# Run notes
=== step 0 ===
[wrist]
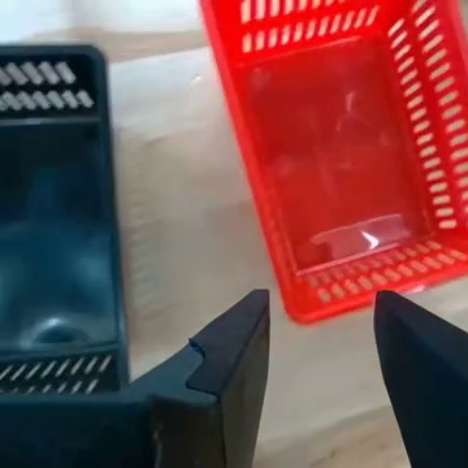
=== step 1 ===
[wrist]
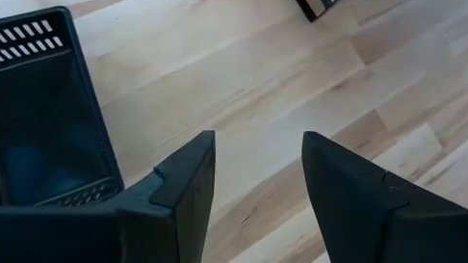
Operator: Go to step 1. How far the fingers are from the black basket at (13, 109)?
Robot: 10.3 inches from the fingertips.
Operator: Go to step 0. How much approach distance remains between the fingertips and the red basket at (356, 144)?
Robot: That'd be 5.9 inches.
